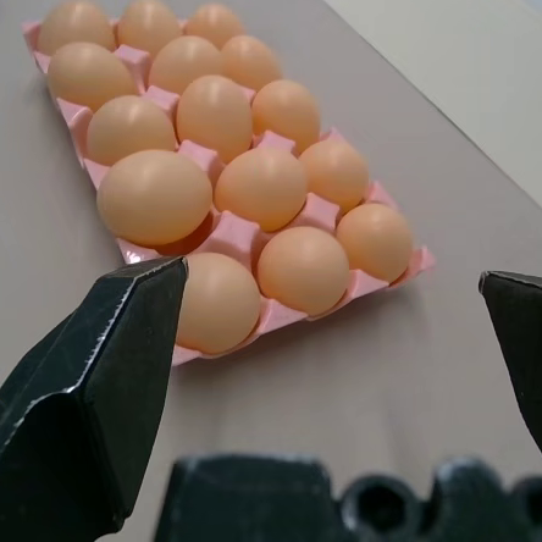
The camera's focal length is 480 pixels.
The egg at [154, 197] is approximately 4.6 cm in width.
